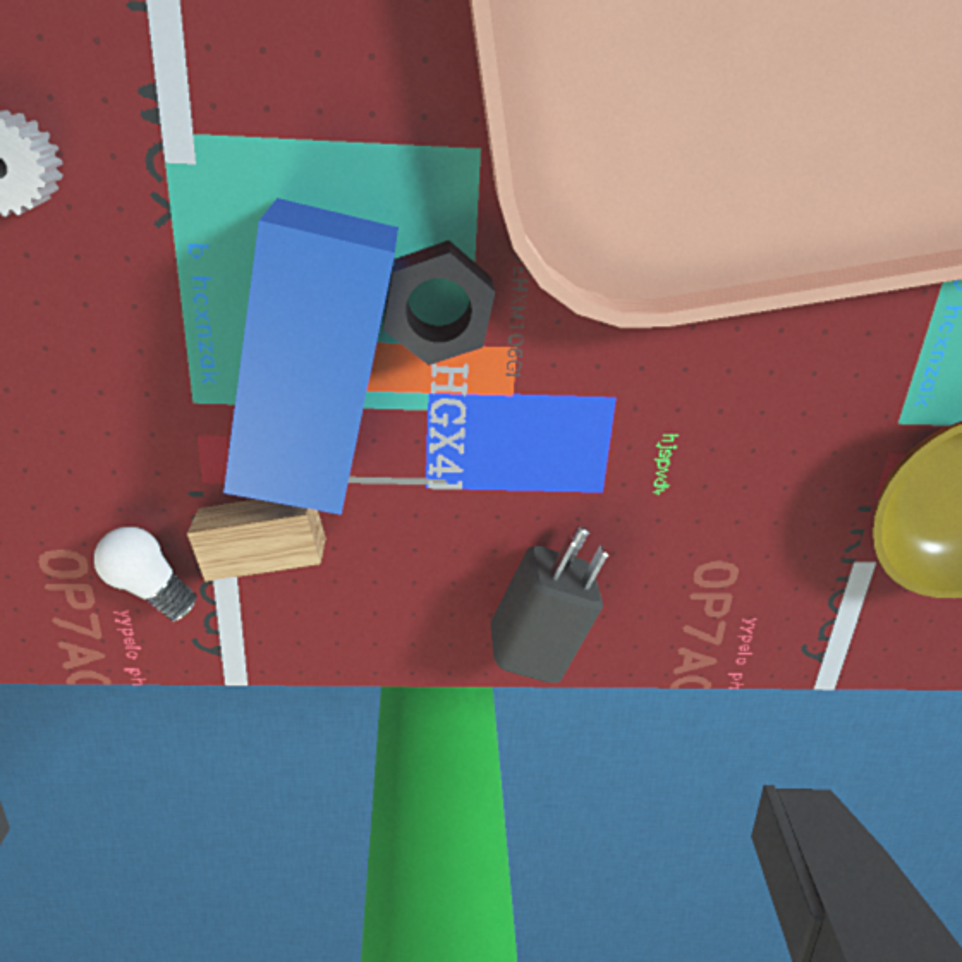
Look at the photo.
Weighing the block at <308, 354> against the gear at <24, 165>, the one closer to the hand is the block.
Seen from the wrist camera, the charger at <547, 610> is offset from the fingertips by 36 millimetres to the right.
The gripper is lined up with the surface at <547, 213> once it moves 33 millimetres to the right and 25 millimetres up.
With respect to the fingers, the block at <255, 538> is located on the left.
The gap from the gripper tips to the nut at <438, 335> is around 200 millimetres.
